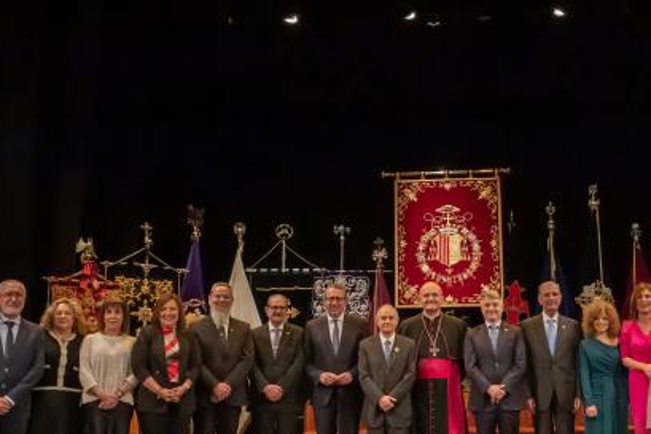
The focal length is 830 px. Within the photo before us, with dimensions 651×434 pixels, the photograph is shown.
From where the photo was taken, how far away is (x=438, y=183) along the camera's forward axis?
32.3ft

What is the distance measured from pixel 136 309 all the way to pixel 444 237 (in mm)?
3572

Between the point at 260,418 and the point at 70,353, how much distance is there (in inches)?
48.7

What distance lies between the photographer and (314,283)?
10.1m

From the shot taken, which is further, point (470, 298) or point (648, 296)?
point (470, 298)

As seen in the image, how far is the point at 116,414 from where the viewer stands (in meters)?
5.26

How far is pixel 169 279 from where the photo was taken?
33.6ft

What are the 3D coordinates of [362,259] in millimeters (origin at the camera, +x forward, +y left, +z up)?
(10156, -461, -531)

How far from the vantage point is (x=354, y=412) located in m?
5.55

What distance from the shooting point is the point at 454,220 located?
968 cm

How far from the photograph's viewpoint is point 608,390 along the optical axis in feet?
16.9

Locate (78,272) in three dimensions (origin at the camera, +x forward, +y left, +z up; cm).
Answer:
(809, 226, -53)

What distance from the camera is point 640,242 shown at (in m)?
9.26

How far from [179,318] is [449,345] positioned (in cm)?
181

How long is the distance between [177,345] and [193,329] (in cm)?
14

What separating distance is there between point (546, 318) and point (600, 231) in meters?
4.41

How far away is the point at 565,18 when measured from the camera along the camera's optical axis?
29.2ft

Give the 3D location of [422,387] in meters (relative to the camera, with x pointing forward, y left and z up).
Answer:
(5.55, -0.66, -1.16)

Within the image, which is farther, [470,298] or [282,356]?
[470,298]

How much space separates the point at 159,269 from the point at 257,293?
3.82ft
